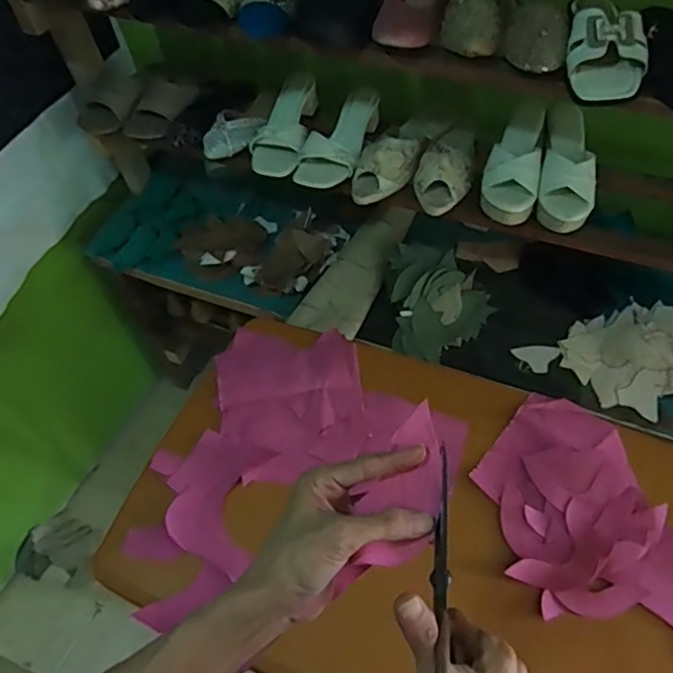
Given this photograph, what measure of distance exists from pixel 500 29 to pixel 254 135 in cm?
44.8

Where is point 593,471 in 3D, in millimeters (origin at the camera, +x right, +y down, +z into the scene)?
(351, 185, 783)

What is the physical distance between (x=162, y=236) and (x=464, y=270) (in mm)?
630

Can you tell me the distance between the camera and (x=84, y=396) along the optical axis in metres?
1.447

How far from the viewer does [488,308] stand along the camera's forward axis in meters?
1.074

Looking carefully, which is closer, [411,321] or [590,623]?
[590,623]

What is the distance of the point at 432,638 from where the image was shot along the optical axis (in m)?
0.350

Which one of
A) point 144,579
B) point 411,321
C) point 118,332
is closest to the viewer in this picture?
point 144,579

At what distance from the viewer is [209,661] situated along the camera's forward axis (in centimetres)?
38.4

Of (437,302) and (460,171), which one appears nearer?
(460,171)

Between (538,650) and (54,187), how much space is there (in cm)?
115.8

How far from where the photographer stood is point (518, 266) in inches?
44.47

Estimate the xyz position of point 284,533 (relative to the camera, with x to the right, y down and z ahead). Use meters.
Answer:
(-0.036, 0.138, 0.406)

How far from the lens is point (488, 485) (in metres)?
0.781

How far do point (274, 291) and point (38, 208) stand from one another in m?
0.497

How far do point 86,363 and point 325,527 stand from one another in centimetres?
118.9

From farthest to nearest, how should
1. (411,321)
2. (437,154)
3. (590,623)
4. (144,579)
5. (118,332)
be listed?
(118,332) > (411,321) > (437,154) > (144,579) > (590,623)

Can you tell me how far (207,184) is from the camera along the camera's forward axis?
4.353 feet

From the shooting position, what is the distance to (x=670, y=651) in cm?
66.2

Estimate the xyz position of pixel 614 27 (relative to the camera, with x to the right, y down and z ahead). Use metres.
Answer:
(0.326, -0.363, 0.671)

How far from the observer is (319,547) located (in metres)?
0.390

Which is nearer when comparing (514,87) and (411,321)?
(514,87)

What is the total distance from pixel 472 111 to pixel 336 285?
388mm
